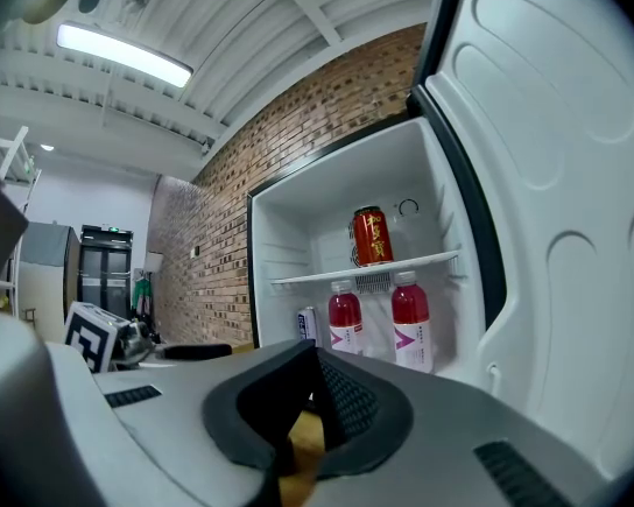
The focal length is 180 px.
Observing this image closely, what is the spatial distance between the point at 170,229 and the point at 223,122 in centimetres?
184.2

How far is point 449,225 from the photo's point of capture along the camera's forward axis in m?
0.227

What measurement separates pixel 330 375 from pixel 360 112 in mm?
1009

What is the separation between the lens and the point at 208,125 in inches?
56.50

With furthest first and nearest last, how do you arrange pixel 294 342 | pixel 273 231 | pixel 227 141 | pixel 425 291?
pixel 227 141, pixel 273 231, pixel 425 291, pixel 294 342

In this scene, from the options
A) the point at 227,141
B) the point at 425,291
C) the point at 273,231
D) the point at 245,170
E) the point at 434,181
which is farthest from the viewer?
the point at 227,141

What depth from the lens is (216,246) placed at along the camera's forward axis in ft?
4.427

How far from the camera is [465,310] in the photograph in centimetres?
19.1

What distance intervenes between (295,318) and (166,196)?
381.5cm

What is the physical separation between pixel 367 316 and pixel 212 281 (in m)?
1.370

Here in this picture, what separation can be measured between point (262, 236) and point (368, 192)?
0.272 m

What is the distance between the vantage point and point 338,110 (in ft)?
2.582

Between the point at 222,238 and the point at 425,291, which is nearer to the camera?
the point at 425,291

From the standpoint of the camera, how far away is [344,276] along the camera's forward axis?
29.9cm

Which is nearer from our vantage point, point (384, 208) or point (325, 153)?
point (325, 153)

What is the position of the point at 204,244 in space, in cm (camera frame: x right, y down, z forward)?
(-104.9, -9.0, 149.0)

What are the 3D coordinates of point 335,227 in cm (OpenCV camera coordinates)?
(5.2, -7.4, 49.9)

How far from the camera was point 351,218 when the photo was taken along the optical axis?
47.3cm

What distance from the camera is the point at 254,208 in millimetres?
390

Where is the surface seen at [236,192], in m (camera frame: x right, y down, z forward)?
(-0.616, -0.461, 1.240)

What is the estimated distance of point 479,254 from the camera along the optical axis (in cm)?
13.2

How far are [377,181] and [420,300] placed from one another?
25.8 centimetres
